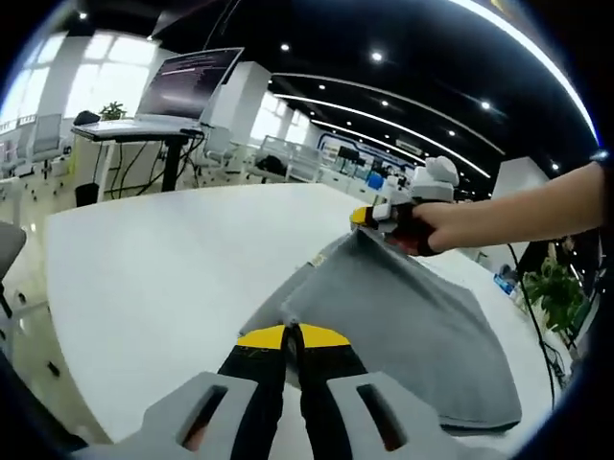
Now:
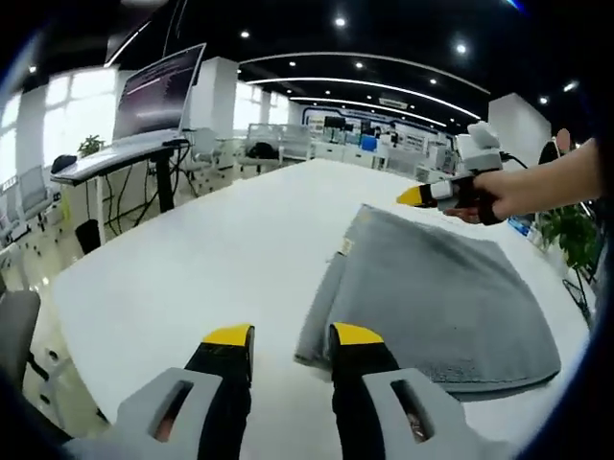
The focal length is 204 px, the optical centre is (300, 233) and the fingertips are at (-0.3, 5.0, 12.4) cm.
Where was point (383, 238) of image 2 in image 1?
[354, 259]
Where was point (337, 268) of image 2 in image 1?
[300, 276]
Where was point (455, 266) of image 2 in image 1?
[418, 300]
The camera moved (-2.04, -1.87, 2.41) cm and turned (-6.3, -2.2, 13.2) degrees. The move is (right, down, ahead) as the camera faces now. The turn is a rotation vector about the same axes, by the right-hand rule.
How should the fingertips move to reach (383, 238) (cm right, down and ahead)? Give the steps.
Match in image 1: (354, 259)
Lens distortion: too large to triangulate
Depth by eye ≈ 29.8 cm
Right of the camera ≈ 12.8 cm
Down from the camera ≈ 0.7 cm
From the fingertips = (right, down, depth) − fingertips = (12.8, 0.7, 29.8) − (-0.3, 5.0, 12.4) = (13.1, -4.3, 17.4) cm
Between the fingers? no
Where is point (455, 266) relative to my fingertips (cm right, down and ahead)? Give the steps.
Match in image 1: (418, 300)
Lens distortion: too large to triangulate
Depth by eye ≈ 23.8 cm
Right of the camera ≈ 23.2 cm
Down from the camera ≈ 5.0 cm
From the fingertips = (right, down, depth) − fingertips = (23.2, 5.0, 23.8) − (-0.3, 5.0, 12.4) = (23.5, 0.0, 11.4) cm
Between the fingers? no
